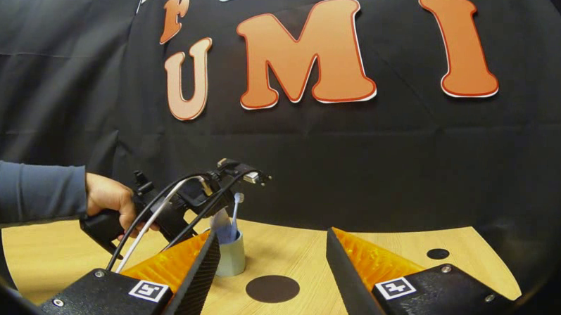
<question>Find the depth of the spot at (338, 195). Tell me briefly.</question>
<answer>In this image, the depth of the spot at (338, 195) is roughly 0.537 metres.</answer>
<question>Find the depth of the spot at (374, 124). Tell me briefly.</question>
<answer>In this image, the depth of the spot at (374, 124) is roughly 0.446 metres.</answer>
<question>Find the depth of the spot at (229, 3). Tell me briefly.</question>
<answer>In this image, the depth of the spot at (229, 3) is roughly 0.553 metres.</answer>
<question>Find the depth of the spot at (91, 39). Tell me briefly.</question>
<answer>In this image, the depth of the spot at (91, 39) is roughly 0.610 metres.</answer>
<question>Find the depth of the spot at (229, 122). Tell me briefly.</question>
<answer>In this image, the depth of the spot at (229, 122) is roughly 0.635 metres.</answer>
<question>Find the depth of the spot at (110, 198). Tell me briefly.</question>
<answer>In this image, the depth of the spot at (110, 198) is roughly 0.214 metres.</answer>
